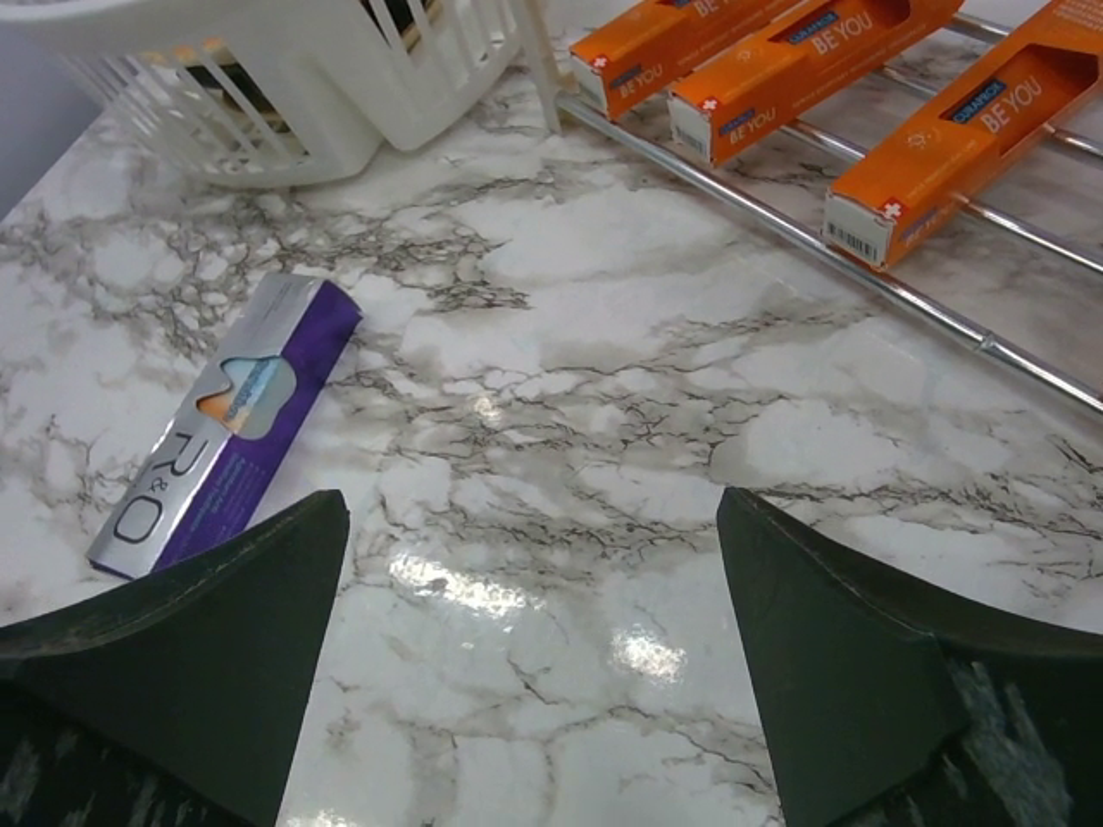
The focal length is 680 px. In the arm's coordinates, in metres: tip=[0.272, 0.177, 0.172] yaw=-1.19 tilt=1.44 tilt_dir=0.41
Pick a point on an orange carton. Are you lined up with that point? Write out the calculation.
Orange carton: at (1040, 76)
Spot straight below the gripper: (644, 664)
Gap right in the picture: about 0.209 m
Gap up in the picture: about 0.226 m
Picture right, in the arm's axes = (cos(yaw), sin(yaw)) = (cos(-1.19), sin(-1.19)) = (0.372, -0.928)
Picture up, in the arm's axes = (-sin(yaw), cos(yaw)) = (0.928, 0.372)
Move = gap right * picture right + gap up * picture up = 0.209 * (0.372, -0.928) + 0.226 * (0.928, 0.372) = (0.287, -0.110) m
Goal = tip + move = (0.272, 0.177) + (0.287, -0.110) = (0.559, 0.067) m
Distance to move = sqrt(0.287^2 + (-0.110)^2) = 0.307 m
Lined up (within 0.02 m)? 0.307 >= 0.02, so no
